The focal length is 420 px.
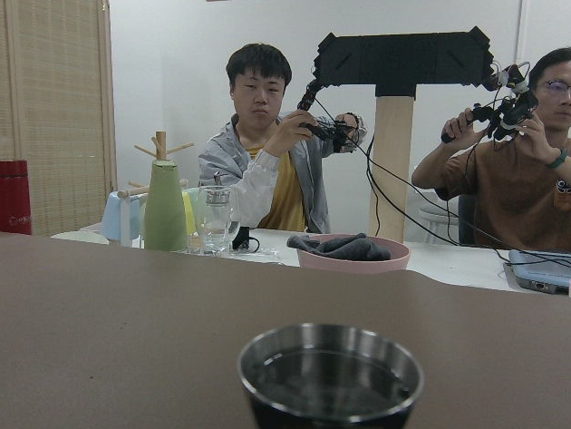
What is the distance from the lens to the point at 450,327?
400mm

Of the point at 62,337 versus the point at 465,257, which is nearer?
the point at 62,337

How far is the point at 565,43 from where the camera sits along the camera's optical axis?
2.045 metres

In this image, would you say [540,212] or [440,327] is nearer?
[440,327]

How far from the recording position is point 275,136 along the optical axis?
1.206 metres

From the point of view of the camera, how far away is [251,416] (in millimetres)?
264

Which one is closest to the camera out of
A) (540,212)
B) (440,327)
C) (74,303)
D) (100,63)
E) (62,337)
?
(62,337)

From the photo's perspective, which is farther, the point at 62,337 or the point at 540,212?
the point at 540,212

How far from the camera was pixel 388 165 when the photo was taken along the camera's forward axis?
110.7cm

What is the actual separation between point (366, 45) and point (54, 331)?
96.6 centimetres

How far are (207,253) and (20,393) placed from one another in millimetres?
443

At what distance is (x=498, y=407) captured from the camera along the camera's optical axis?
0.919 feet

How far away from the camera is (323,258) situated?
2.148ft

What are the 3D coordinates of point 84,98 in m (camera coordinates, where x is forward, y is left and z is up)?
(1.771, 0.843, 0.488)

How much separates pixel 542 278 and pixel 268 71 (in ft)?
2.994

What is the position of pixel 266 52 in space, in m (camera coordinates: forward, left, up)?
(1.279, 0.056, 0.491)

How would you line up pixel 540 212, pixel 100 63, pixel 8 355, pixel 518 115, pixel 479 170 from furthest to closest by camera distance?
pixel 100 63 > pixel 479 170 > pixel 540 212 > pixel 518 115 > pixel 8 355

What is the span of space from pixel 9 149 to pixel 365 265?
1.435 meters

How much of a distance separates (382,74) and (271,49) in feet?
1.284

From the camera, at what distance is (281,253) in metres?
1.024

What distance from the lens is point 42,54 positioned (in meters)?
1.581

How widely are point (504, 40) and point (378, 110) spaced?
1454 millimetres

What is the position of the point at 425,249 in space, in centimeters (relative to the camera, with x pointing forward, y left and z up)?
(111.2, -36.9, -9.3)
